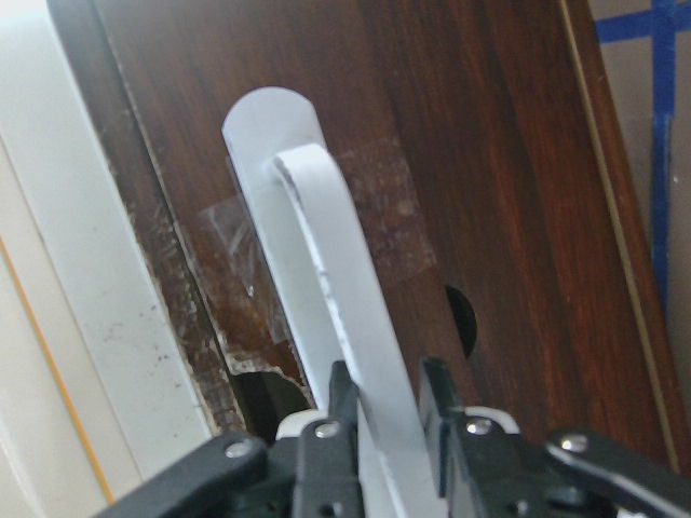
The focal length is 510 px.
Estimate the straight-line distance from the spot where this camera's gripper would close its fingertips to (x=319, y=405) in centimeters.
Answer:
2.6

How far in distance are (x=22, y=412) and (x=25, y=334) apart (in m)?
0.03

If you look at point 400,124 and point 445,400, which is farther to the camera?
point 400,124

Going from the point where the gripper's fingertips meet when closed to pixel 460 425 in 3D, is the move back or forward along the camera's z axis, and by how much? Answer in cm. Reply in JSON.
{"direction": "back", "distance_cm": 4.8}

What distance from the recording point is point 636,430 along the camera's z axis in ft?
0.77

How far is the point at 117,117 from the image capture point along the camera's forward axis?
0.550ft

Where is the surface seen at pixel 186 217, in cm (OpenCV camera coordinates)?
(-5.8, -1.4, 17.4)

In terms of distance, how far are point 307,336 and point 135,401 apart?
7.0 cm

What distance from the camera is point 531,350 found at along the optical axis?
0.22 meters

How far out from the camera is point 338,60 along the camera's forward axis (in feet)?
0.61

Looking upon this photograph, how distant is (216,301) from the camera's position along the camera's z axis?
0.18 m

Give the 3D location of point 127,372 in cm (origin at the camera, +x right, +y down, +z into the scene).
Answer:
(-7.9, 4.1, 17.7)

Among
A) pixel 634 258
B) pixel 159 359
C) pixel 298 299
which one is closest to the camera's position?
pixel 298 299

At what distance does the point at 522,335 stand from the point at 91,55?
19.3 cm

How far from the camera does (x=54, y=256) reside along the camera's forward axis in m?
0.17

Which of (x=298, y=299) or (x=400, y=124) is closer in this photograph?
(x=298, y=299)

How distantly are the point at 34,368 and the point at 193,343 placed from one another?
0.05 metres

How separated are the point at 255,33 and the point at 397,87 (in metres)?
0.06

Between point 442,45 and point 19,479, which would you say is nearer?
point 19,479

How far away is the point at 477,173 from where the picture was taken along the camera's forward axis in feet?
0.68

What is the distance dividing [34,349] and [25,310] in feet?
0.04

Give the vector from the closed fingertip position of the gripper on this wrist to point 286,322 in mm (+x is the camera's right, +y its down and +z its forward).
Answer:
(-36, -15, 23)

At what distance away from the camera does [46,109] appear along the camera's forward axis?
0.540 ft

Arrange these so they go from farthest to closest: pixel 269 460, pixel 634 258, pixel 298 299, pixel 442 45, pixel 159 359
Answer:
pixel 634 258, pixel 442 45, pixel 159 359, pixel 298 299, pixel 269 460

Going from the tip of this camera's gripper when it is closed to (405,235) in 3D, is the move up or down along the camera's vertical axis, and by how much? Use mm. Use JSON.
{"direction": "up", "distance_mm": 47}

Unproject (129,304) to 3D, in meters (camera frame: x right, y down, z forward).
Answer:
(-0.078, 0.017, 0.175)

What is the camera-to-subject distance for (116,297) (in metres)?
0.17
